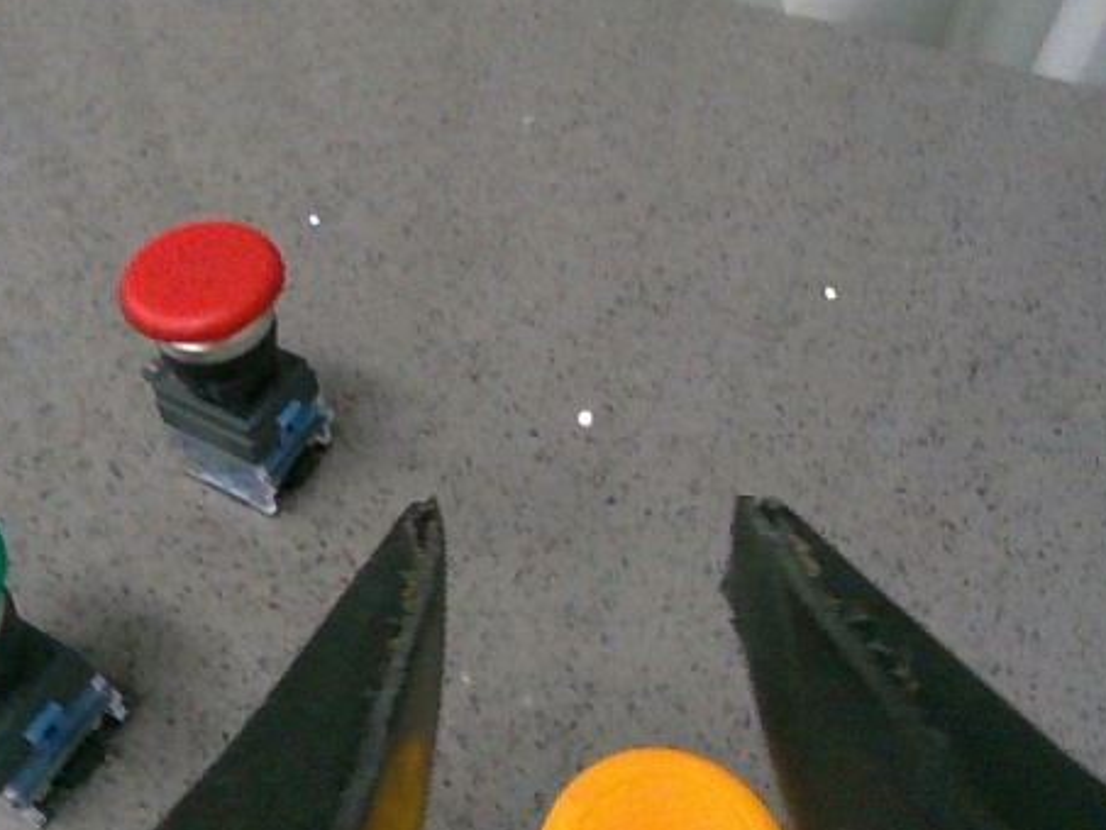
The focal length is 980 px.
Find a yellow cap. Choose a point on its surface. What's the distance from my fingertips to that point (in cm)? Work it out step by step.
Where the fingertips would meet: pixel (553, 530), depth: about 10.0 cm
Yellow cap: pixel (667, 823), depth: about 14.3 cm
Ahead = object depth - fingertip depth = 14.3 - 10.0 = 4.3 cm
Right of the fingertips: about 2.0 cm
Down from the fingertips: about 5.4 cm
Total distance = sqrt(ahead^2 + right^2 + down^2) = sqrt(4.3^2 + 2.0^2 + 5.4^2) = 7.2 cm
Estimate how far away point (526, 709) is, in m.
0.231
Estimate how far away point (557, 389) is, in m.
0.299
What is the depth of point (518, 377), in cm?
30.2
